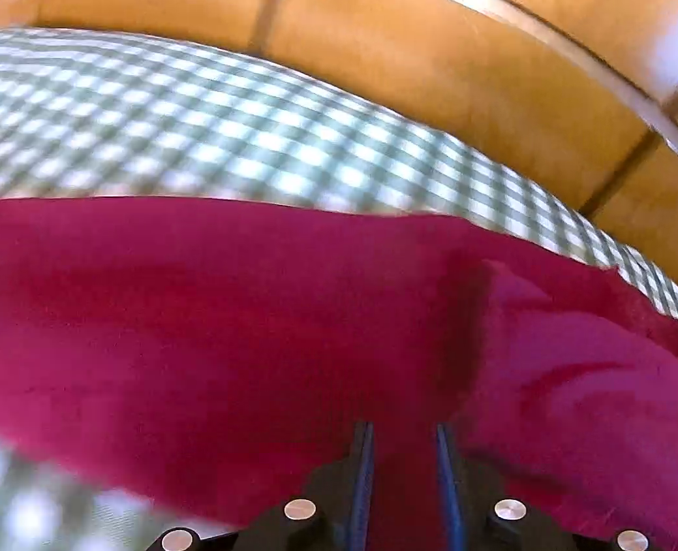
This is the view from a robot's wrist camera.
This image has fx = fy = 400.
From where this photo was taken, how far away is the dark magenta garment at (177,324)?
~14.8 cm

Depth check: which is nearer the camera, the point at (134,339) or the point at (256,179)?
The point at (134,339)

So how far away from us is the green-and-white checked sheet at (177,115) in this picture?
~24.2 cm

